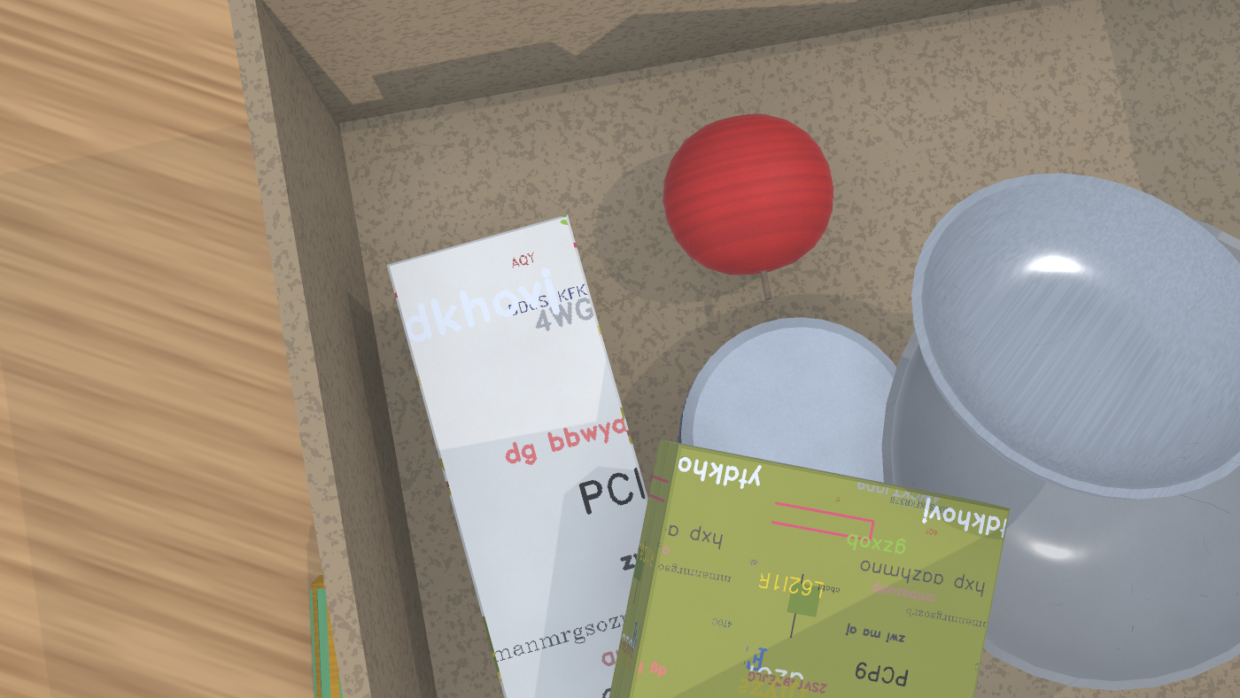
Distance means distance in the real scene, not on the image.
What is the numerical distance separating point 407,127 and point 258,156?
0.175m

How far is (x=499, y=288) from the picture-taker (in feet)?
1.987

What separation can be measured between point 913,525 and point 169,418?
0.291 metres

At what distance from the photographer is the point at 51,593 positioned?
689 millimetres

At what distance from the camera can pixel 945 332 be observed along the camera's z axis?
566 millimetres

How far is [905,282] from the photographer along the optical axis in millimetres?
699

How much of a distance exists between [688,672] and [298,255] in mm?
167

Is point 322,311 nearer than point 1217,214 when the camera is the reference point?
Yes

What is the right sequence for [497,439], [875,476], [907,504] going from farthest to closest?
1. [875,476]
2. [497,439]
3. [907,504]

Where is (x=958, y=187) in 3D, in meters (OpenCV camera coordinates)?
(0.128, -0.061, 0.703)

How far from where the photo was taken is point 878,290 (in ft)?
2.292

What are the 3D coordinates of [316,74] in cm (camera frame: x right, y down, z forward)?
(-10.4, -9.4, 63.7)

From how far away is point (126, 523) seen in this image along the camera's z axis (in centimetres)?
69.2

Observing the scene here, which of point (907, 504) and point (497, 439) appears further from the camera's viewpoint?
point (497, 439)

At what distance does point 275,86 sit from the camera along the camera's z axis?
55.0cm

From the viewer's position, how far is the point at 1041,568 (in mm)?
633

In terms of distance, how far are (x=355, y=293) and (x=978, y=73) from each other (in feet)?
0.822
